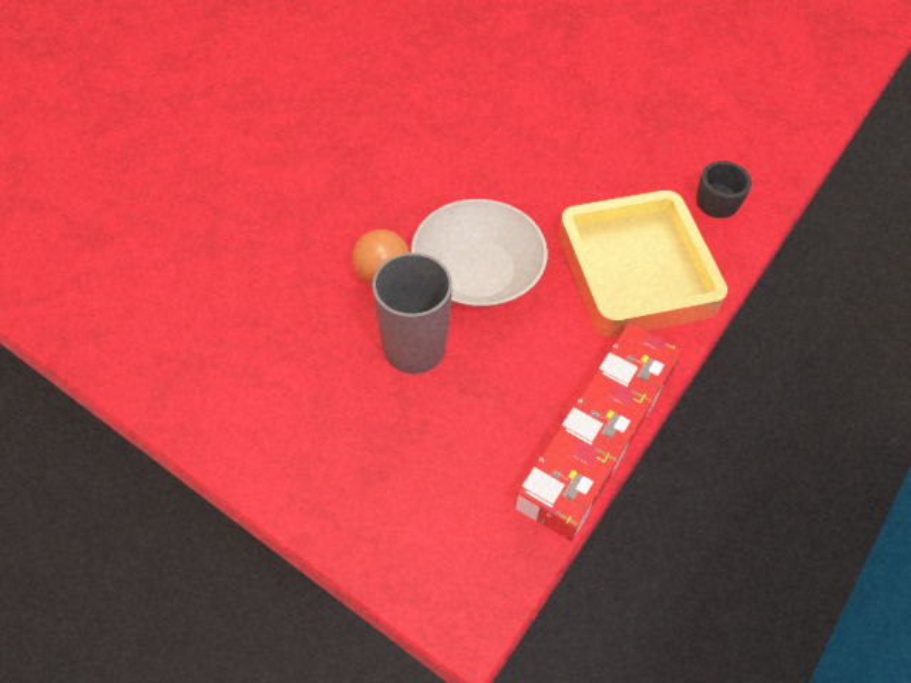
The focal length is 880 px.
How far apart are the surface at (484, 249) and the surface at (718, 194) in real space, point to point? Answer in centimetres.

18.8

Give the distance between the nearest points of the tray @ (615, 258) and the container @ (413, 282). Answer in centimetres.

10.8

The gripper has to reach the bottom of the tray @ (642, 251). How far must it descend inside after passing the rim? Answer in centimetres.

1.4

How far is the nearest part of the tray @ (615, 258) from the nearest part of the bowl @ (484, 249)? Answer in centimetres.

2.0

